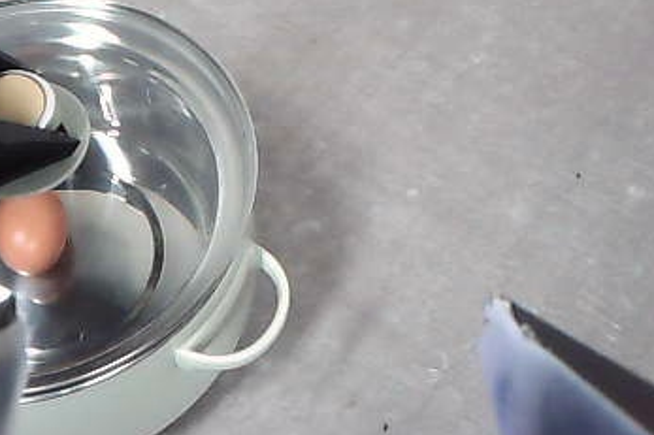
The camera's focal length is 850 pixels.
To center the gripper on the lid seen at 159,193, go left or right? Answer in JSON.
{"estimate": "left"}
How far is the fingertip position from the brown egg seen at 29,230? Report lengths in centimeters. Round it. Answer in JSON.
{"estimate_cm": 37}
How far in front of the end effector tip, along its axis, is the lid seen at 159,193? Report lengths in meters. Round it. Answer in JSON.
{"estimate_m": 0.39}
